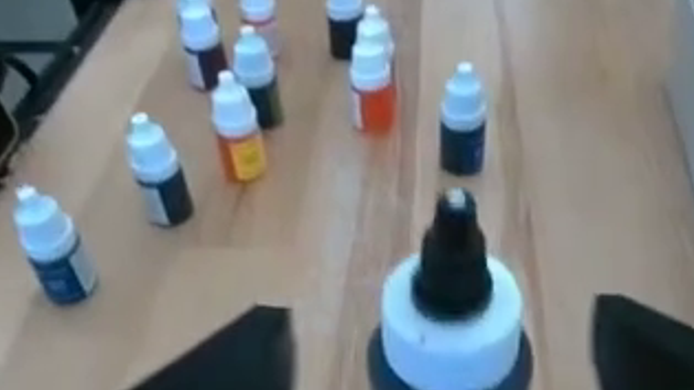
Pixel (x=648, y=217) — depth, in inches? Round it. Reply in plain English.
In this image, the depth of pixel (x=648, y=217) is roughly 11 inches.
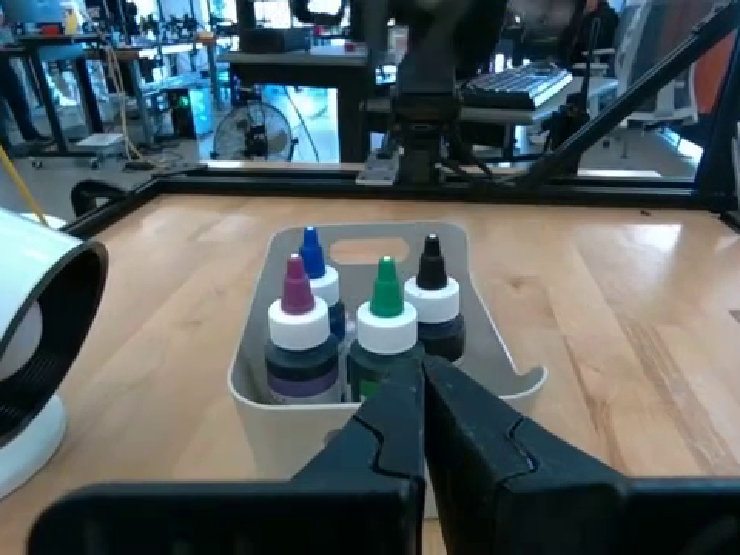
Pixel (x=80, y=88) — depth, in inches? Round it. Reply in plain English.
In this image, the depth of pixel (x=80, y=88) is roughly 158 inches.
